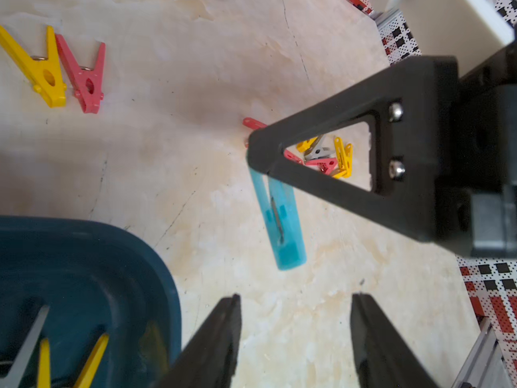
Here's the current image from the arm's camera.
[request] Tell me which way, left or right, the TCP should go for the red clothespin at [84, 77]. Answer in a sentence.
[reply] Relative to the end effector, the red clothespin at [84, 77] falls on the left.
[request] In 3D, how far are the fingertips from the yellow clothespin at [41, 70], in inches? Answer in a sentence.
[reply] The distance from the fingertips to the yellow clothespin at [41, 70] is 8.2 inches.
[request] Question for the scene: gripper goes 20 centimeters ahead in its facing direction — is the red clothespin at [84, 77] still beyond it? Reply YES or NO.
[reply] NO
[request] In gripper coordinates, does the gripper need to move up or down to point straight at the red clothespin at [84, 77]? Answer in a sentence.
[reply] To aim directly at the red clothespin at [84, 77], the end effector must shift, in its own frame, up.
